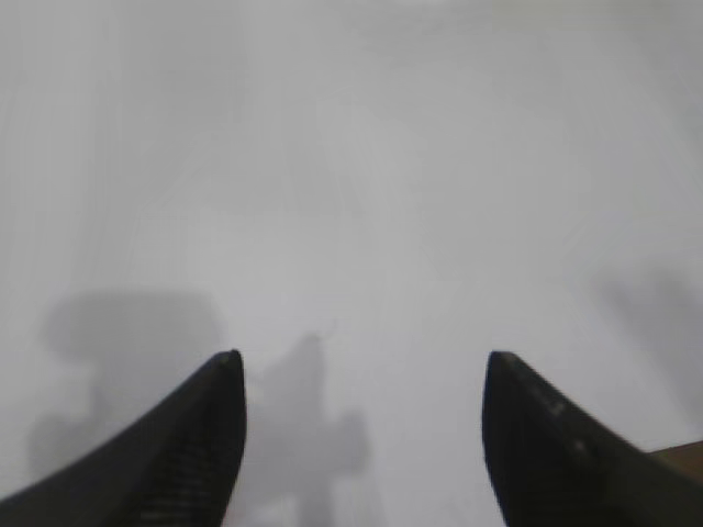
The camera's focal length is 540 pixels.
What's the distance from my viewpoint to point <227, 492> in metres?
0.107 meters
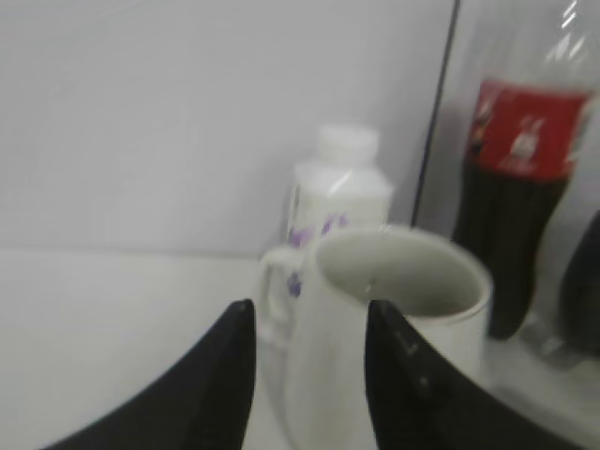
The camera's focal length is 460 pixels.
What's the distance from my viewpoint to point <412, 241> in metres?
0.242 meters
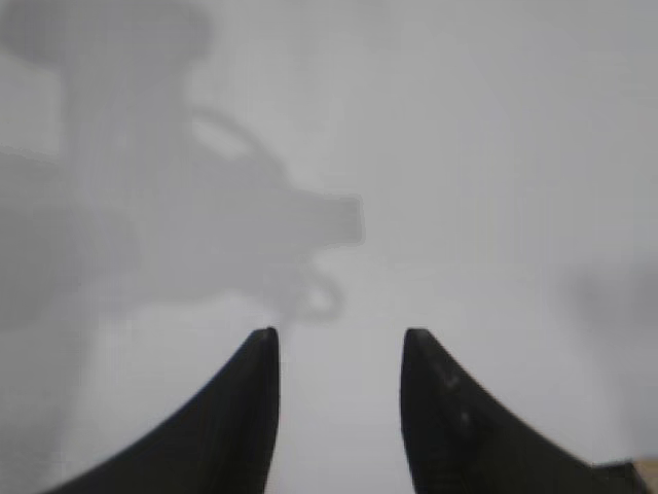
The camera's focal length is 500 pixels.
What's the distance from my viewpoint to point <29, 128> in metres?
0.206 meters
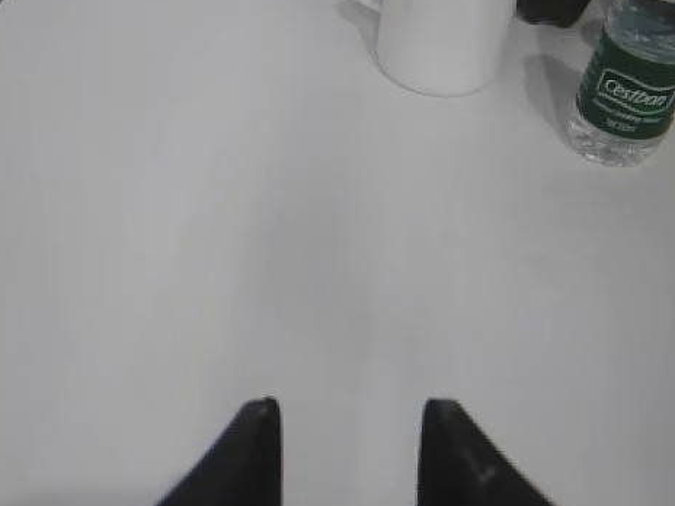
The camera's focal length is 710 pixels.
What's the distance from my viewpoint to point <524, 425> in metres?
0.325 meters
